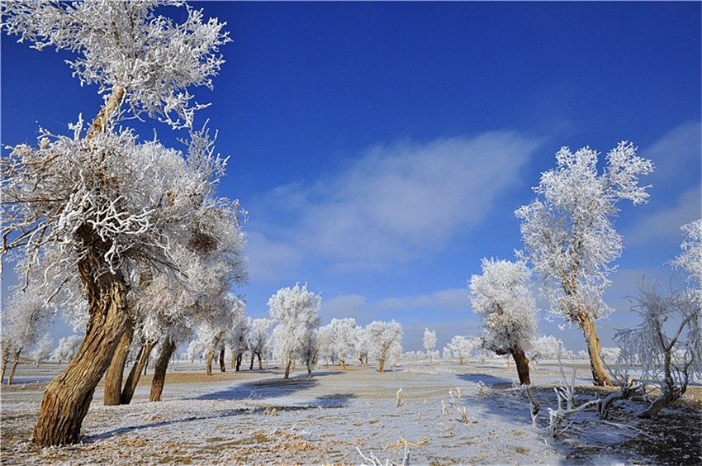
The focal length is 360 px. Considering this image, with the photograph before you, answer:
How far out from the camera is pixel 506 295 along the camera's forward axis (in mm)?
25297

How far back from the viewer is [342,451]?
272 inches

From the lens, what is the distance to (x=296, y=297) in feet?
151

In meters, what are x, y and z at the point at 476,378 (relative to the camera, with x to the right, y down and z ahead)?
(15.71, 18.20, 44.97)

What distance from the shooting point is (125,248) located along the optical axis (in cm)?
756

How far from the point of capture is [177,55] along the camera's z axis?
9.31 meters

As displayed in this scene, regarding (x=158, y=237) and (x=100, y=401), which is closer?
(x=158, y=237)

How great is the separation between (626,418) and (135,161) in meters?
13.5

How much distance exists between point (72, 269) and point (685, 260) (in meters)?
33.2

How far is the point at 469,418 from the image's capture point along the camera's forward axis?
9.59 meters

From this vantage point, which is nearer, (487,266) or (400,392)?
(400,392)

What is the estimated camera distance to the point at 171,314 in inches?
643

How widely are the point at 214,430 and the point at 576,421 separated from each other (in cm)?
882

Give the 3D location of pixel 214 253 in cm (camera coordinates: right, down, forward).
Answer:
(-746, 110, 1955)

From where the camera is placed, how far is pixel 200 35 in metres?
9.61

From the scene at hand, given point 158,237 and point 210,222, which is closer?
point 158,237

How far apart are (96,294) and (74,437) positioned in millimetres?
2946

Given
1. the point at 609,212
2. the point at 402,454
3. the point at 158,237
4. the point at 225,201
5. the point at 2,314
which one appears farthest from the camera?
the point at 2,314

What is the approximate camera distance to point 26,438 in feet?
26.4

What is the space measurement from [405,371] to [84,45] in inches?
2748

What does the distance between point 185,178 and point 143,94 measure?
8.25 feet

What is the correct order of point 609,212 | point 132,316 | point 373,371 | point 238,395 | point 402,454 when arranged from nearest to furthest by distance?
point 402,454 → point 132,316 → point 609,212 → point 238,395 → point 373,371

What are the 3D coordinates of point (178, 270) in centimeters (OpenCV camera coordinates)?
(-423, 92, 880)
